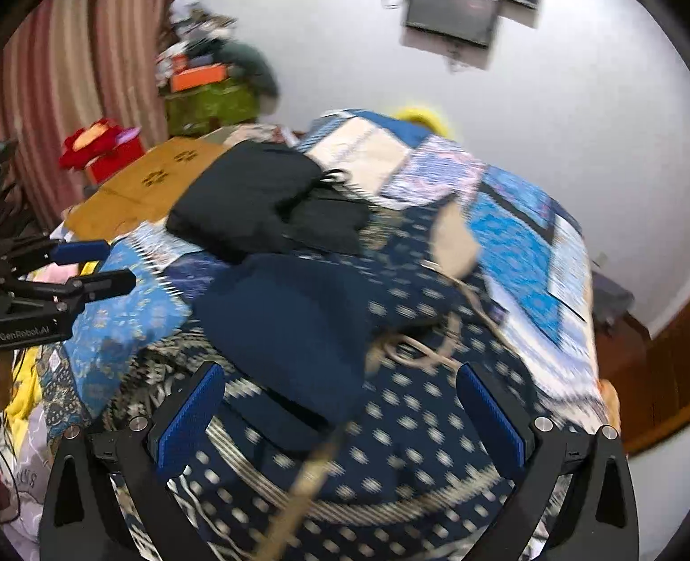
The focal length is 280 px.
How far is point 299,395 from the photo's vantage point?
190mm

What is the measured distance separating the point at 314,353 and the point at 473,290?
19.8cm

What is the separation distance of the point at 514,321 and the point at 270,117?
5.763 feet

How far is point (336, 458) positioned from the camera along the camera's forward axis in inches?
7.39

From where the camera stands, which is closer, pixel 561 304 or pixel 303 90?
pixel 561 304

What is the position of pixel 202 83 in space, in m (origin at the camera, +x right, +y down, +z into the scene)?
(-0.709, -1.008, 0.998)

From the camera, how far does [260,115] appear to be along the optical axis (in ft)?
4.988

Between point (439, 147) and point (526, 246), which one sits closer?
point (526, 246)

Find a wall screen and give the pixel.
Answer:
[454,14]

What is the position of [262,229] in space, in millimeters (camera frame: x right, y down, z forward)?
(-91, -56, 292)

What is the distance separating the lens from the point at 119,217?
483 mm

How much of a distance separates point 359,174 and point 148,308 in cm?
44.4

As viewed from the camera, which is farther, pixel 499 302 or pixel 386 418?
pixel 499 302

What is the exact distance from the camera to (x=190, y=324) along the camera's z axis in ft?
0.812

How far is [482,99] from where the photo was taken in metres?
0.970

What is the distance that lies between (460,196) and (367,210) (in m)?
0.232

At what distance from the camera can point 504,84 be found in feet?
2.834

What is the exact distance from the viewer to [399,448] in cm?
20.2
